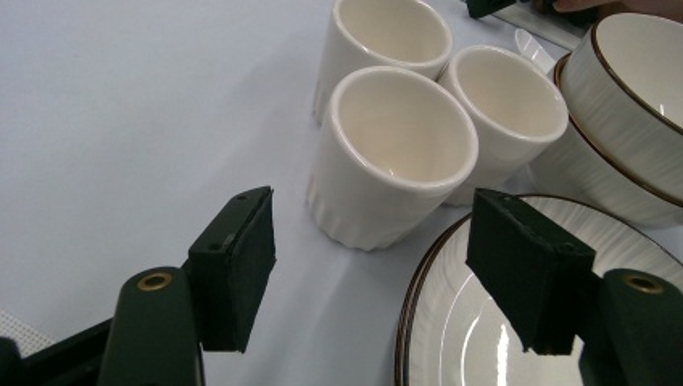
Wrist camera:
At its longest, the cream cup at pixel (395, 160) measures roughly 0.084 m.
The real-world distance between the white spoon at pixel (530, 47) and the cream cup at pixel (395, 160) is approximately 0.189 m.
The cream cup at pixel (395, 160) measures 0.057 m across.
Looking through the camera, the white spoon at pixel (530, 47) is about 0.287 m away.
